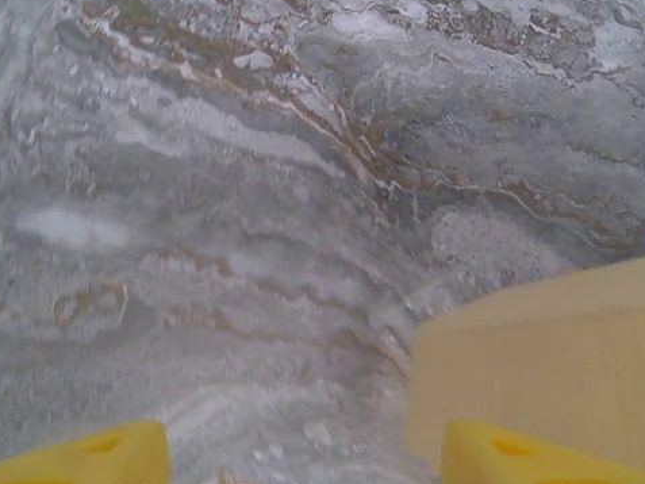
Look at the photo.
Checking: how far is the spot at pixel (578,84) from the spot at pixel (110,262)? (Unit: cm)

26.2 centimetres

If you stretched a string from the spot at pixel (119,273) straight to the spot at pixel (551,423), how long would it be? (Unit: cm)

12.9 centimetres

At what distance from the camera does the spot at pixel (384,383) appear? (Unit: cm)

19.4 centimetres

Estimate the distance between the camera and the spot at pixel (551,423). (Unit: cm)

12.2 centimetres

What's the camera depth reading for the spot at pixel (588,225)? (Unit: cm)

26.7 centimetres

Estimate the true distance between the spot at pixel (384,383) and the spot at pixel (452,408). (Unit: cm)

4.0 centimetres

